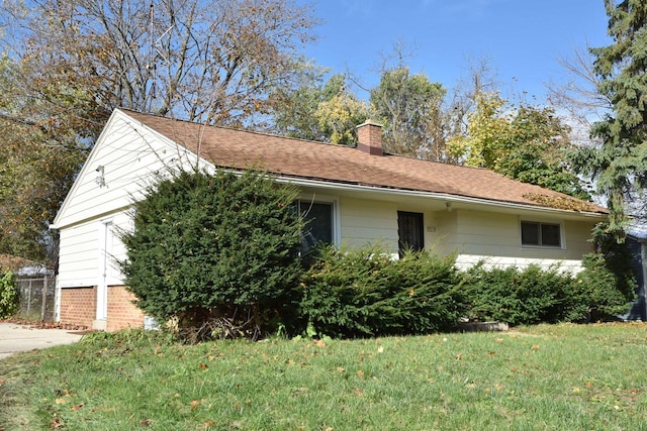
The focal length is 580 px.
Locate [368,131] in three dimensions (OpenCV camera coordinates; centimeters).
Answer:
(125, -233, 1623)

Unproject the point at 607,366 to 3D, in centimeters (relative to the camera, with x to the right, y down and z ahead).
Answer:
(331, 177, 682)

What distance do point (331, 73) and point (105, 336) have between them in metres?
32.8

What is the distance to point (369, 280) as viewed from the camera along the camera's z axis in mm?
9719

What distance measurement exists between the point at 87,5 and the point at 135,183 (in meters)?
14.3

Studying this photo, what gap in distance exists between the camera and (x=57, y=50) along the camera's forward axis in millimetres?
22469

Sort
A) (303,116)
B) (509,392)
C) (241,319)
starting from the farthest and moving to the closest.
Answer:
(303,116) > (241,319) > (509,392)

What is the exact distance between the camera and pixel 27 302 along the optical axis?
1894 centimetres

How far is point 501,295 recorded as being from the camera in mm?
12703

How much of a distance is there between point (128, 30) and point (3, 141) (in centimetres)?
662

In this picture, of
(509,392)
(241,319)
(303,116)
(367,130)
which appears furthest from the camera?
(303,116)

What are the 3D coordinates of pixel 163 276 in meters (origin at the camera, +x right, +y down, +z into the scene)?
(-2.42, 0.91, 8.81)

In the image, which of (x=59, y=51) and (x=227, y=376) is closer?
(x=227, y=376)

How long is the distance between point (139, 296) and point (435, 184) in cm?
753

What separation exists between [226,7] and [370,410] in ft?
75.0

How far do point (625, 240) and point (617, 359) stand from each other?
8.87 metres

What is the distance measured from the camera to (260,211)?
29.1 ft

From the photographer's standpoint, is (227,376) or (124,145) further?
(124,145)

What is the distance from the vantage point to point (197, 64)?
2550 centimetres

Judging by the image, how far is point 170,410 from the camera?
15.7 ft

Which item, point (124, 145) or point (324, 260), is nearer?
point (324, 260)

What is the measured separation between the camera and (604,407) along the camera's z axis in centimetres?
492

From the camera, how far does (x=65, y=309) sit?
1566 centimetres
